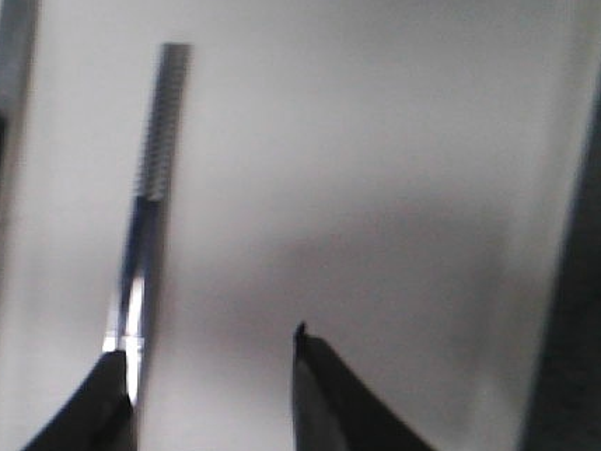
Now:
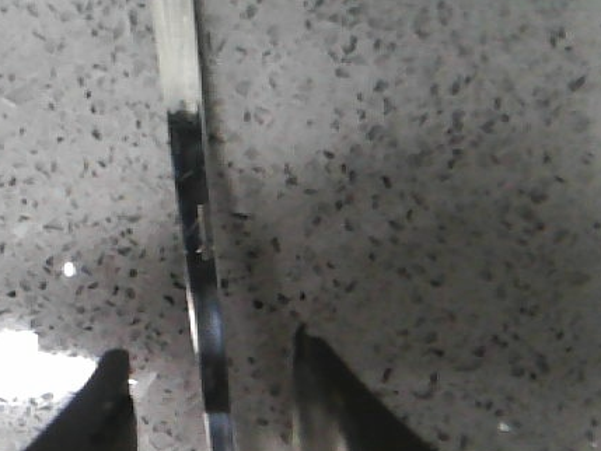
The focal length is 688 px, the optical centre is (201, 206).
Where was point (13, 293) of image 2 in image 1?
out of view
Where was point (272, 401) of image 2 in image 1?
out of view
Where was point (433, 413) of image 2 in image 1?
out of view
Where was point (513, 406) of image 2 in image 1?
out of view
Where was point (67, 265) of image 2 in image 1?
out of view
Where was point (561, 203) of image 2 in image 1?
out of view
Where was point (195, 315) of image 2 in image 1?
out of view
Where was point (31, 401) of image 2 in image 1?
out of view
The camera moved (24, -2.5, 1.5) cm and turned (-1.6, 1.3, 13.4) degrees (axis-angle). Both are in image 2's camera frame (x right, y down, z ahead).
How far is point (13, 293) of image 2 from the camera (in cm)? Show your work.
Match in image 1: out of view, so can't triangulate
Depth by eye ≈ 15.2 cm
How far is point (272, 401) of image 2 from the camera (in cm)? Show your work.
Match in image 1: out of view, so can't triangulate
Depth by eye ≈ 14.9 cm
